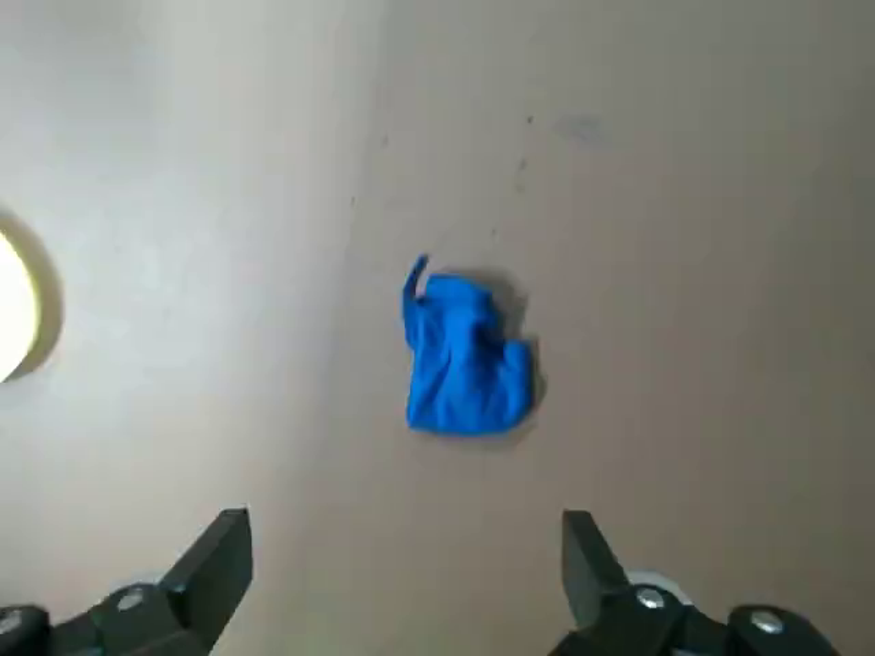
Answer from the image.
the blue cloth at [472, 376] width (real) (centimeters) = 10.0
